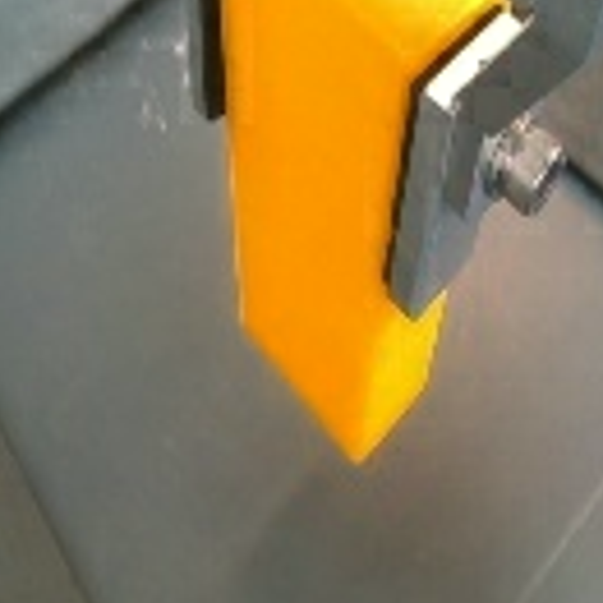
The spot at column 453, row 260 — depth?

~131 millimeters.

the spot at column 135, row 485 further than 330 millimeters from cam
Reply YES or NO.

NO.

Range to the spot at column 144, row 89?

~319 millimeters.

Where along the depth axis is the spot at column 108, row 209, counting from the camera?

~291 millimeters.

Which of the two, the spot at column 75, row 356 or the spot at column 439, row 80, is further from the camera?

The spot at column 75, row 356.

